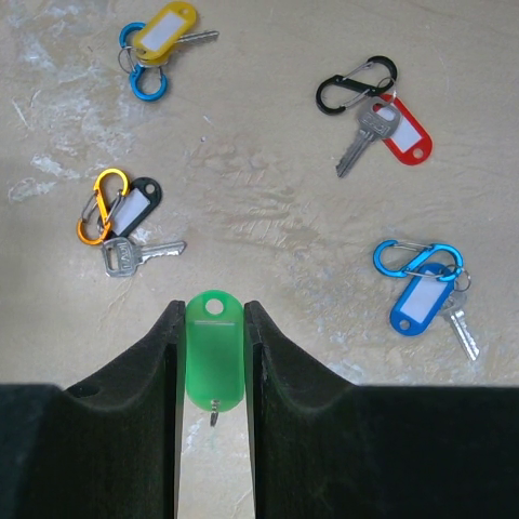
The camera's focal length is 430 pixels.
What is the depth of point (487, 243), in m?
0.26
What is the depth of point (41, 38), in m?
0.28
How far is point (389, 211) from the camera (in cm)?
26.0
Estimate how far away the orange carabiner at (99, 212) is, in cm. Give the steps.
True size ≈ 5.1 cm
Opposite edges: (85, 242), (119, 170)
Apparent size = √((119 - 85)² + (242 - 170)²) = 80 px
Depth = focal length × true size / apparent size = 430 × 5.1 / 80 = 27.4 cm
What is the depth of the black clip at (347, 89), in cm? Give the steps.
True size ≈ 5.2 cm
Opposite edges: (317, 105), (395, 66)
Apparent size = √((395 - 317)² + (105 - 66)²) = 87 px
Depth = focal length × true size / apparent size = 430 × 5.2 / 87 = 25.7 cm
